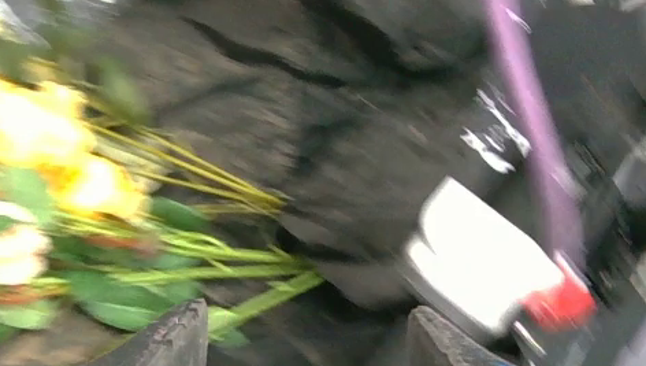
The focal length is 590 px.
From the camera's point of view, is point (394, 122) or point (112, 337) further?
point (394, 122)

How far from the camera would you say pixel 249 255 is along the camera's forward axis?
17.78 inches

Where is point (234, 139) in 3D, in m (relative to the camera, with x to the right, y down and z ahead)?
(-0.069, -0.033, 0.467)

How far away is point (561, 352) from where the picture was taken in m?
0.59

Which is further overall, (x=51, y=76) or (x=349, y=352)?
(x=349, y=352)

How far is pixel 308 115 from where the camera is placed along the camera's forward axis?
19.89 inches

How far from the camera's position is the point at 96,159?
0.39 metres

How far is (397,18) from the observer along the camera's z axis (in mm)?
498

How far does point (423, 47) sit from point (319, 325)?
257 millimetres

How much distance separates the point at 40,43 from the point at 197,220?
0.563ft

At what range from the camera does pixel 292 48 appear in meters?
0.48

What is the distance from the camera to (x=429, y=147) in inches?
21.88

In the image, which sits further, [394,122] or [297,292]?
[394,122]

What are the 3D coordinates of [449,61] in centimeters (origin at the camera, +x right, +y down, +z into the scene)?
(11.7, -11.1, 56.3)

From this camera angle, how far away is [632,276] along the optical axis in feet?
2.21

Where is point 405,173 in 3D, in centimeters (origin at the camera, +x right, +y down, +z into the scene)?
(7.0, -0.7, 50.7)

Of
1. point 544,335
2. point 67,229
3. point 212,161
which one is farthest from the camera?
point 544,335

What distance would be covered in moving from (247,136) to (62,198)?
0.15m

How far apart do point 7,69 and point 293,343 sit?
11.01 inches

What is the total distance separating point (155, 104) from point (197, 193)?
0.249 ft

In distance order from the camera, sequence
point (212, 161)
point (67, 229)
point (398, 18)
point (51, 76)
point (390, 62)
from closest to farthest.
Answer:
point (67, 229), point (51, 76), point (212, 161), point (398, 18), point (390, 62)

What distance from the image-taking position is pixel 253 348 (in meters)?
0.45

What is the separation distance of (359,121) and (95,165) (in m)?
0.24
